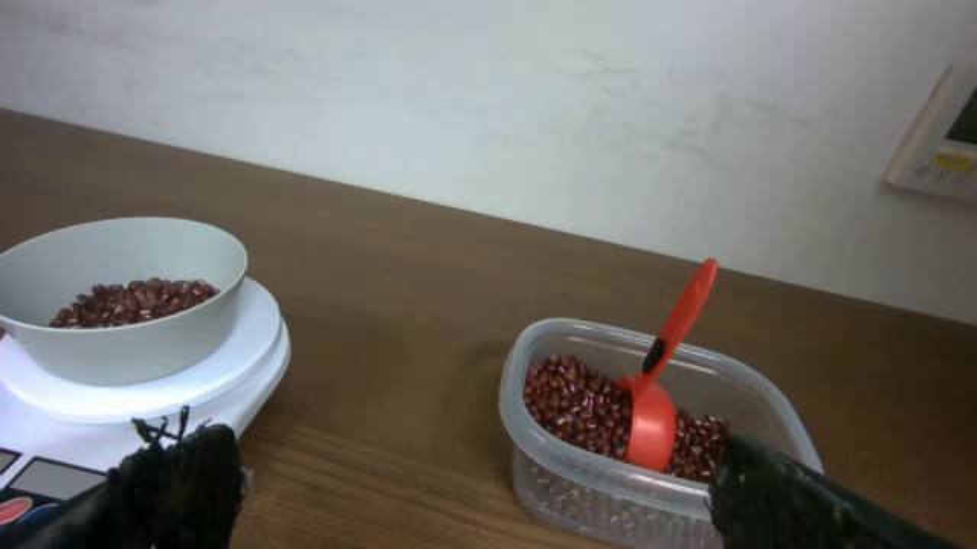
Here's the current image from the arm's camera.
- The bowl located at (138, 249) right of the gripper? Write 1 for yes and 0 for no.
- 0
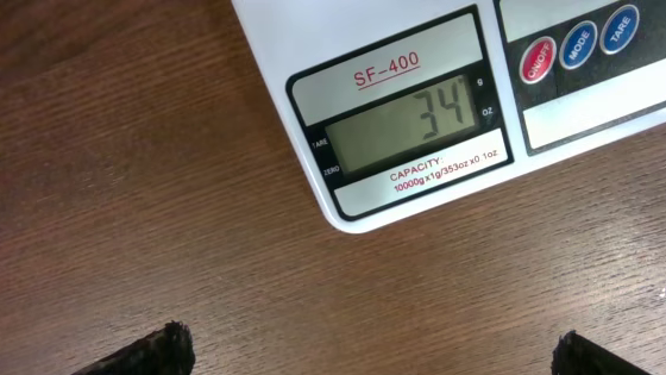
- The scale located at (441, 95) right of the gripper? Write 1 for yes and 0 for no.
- 1
